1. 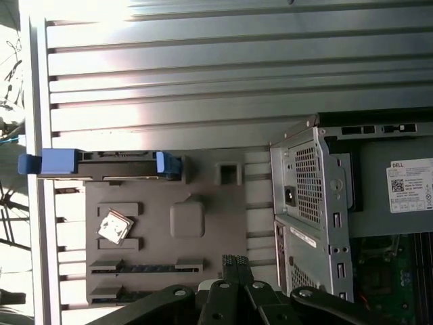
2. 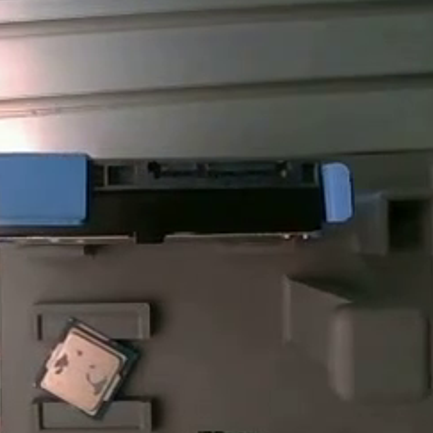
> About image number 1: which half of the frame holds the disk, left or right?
left
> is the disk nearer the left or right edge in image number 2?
left
